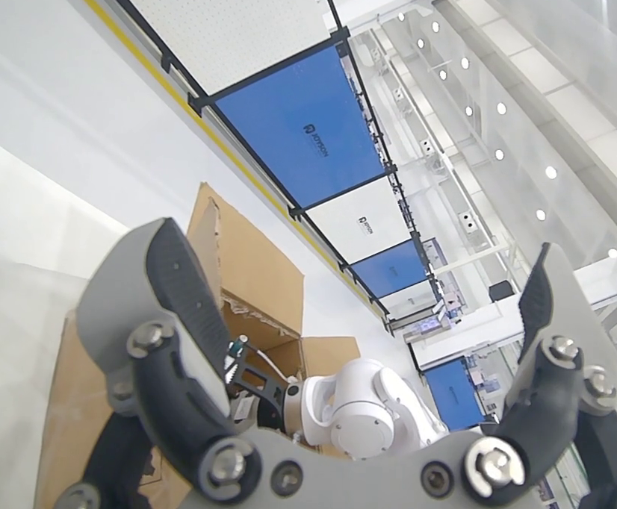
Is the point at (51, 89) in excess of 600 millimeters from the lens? yes
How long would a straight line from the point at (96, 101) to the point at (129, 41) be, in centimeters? 71
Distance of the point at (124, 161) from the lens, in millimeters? 1687
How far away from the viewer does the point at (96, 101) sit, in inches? 65
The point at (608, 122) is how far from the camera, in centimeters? 489
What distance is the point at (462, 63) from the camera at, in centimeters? 716
